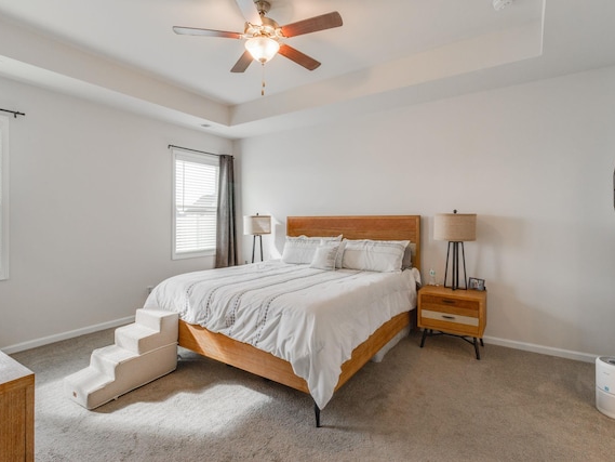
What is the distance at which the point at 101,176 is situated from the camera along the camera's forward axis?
12.8 ft

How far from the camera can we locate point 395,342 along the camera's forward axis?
3.34m

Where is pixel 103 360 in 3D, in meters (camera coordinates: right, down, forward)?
(-1.55, 0.99, 2.49)

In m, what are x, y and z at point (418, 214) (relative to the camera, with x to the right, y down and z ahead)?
(1.33, -0.19, 3.83)

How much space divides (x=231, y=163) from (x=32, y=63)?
2.85m

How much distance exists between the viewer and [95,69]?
3297 millimetres

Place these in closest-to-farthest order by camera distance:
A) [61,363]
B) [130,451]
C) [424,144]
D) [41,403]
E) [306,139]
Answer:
[130,451] < [41,403] < [61,363] < [424,144] < [306,139]

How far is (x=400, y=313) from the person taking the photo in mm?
3157

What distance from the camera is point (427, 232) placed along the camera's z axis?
3769mm

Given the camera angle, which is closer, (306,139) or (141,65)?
(141,65)

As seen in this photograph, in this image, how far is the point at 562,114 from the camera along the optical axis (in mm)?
3034

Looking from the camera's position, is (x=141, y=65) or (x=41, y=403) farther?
(x=141, y=65)

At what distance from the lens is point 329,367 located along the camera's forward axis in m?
1.98

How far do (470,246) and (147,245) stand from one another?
4059 mm

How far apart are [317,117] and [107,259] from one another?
318 centimetres

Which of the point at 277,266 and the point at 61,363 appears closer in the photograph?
the point at 61,363

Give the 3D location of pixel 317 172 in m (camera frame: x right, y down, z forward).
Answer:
(0.14, -0.85, 4.68)

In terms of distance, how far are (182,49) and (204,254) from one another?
3.01 metres

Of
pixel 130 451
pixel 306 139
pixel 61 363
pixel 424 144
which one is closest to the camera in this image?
pixel 130 451

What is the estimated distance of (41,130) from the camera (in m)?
3.42

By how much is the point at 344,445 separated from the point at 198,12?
327cm

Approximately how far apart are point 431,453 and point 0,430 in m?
1.94

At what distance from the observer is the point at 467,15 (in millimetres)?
2591
